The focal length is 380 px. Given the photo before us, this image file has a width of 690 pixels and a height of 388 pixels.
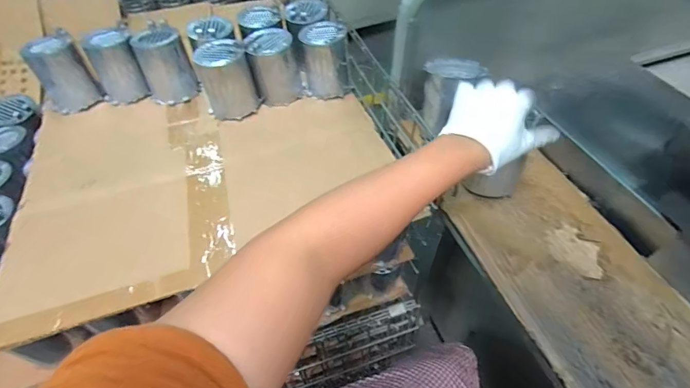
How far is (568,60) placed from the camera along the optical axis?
737 mm

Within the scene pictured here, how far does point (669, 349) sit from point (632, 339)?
38 mm

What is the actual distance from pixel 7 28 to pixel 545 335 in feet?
4.062

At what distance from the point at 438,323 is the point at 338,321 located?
45.5 cm

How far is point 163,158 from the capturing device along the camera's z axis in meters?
0.659

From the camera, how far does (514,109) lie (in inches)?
17.02

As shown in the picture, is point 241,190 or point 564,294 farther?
point 241,190

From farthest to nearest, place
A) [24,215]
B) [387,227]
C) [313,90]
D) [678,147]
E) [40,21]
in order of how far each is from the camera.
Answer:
[40,21] → [313,90] → [24,215] → [678,147] → [387,227]

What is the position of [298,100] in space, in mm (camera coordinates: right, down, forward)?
(-91, -184, 750)

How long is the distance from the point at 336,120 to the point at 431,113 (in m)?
0.189

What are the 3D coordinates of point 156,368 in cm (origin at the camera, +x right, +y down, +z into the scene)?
(-8.5, 7.9, 17.3)

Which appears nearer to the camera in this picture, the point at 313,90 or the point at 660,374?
the point at 660,374

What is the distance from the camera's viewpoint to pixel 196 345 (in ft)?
0.623

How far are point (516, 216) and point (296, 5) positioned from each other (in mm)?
564

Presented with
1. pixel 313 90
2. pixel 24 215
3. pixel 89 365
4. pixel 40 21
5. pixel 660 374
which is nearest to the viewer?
pixel 89 365

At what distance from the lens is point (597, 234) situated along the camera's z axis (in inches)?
20.66

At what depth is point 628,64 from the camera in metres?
0.695

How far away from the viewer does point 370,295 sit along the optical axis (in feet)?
2.488

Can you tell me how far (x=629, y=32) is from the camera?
0.672m

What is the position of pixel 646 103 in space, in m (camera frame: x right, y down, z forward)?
(0.507, -0.153, 0.644)

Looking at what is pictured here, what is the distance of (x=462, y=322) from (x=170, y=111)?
841 millimetres

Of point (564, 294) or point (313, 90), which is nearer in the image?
point (564, 294)

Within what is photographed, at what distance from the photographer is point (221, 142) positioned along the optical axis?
2.251 feet
